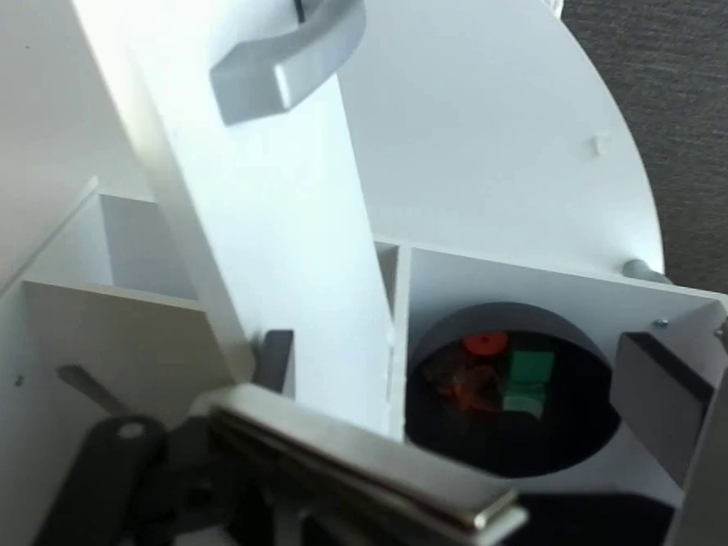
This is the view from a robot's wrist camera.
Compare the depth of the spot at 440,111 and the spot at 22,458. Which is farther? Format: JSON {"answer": "spot at 440,111"}
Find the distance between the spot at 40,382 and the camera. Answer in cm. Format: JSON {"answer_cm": 39.1}
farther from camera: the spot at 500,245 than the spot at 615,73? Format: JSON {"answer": false}
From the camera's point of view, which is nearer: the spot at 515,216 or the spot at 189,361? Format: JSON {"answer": "spot at 189,361"}
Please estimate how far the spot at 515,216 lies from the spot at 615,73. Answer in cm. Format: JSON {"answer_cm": 83.0}
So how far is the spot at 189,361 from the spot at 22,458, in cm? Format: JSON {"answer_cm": 12.1}
